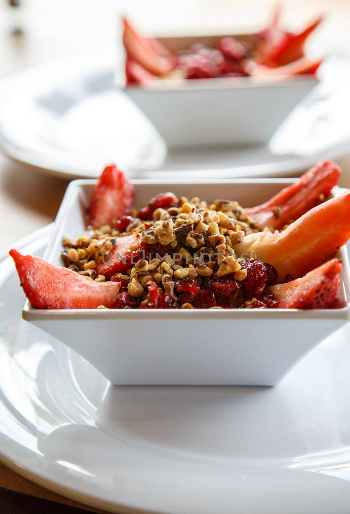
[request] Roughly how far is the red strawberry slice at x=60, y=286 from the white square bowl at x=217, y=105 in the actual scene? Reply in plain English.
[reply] The straight-line distance between the red strawberry slice at x=60, y=286 and the white square bowl at x=217, y=105 is 21.6 cm.
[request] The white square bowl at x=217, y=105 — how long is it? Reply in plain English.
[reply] The physical length of the white square bowl at x=217, y=105 comes to roughly 10.9 cm.
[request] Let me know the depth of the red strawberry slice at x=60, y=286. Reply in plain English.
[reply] From the lens, the red strawberry slice at x=60, y=286 is about 32.8 cm away.
